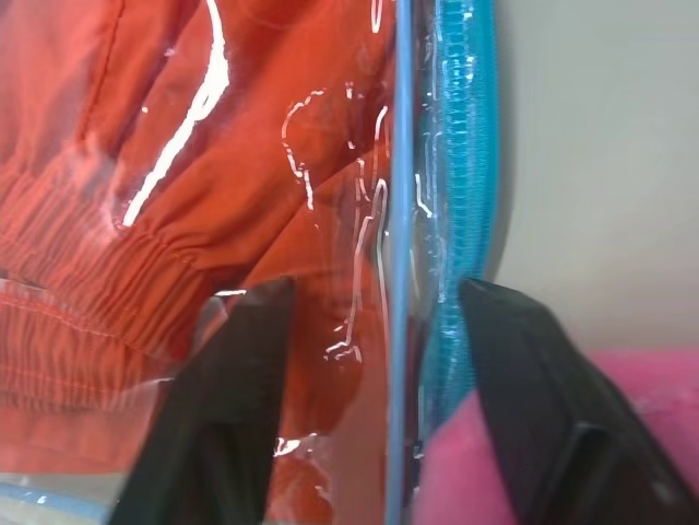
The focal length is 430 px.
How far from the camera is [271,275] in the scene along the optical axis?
4.37 inches

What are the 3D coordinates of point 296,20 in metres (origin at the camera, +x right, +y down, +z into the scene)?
(-0.014, -0.063, 0.110)

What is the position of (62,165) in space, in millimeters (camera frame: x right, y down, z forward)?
(-88, -30, 131)

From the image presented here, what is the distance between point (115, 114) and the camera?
0.418 feet

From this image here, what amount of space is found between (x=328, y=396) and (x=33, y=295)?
9.6 cm

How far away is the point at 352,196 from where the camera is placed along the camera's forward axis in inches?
4.24

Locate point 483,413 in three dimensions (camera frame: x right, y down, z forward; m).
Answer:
(0.026, 0.029, 0.083)

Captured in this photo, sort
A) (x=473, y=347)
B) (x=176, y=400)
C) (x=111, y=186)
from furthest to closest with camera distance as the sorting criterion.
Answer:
(x=111, y=186)
(x=473, y=347)
(x=176, y=400)

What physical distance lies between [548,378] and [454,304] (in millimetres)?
35

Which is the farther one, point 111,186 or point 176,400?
point 111,186

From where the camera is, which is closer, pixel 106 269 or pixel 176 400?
pixel 176 400

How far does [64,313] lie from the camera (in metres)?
0.124

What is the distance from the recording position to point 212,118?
0.385 feet

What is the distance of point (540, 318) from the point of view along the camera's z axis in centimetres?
7.5

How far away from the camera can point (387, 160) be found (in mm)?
106

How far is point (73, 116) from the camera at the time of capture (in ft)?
0.436

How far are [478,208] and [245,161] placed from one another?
6.0 centimetres

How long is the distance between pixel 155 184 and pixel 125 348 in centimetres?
4.6

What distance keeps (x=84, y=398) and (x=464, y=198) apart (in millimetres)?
120

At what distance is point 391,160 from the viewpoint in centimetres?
10.5

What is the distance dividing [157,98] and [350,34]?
5.8cm

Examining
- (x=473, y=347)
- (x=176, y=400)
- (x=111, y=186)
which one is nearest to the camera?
(x=176, y=400)

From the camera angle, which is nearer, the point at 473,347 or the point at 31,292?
the point at 473,347
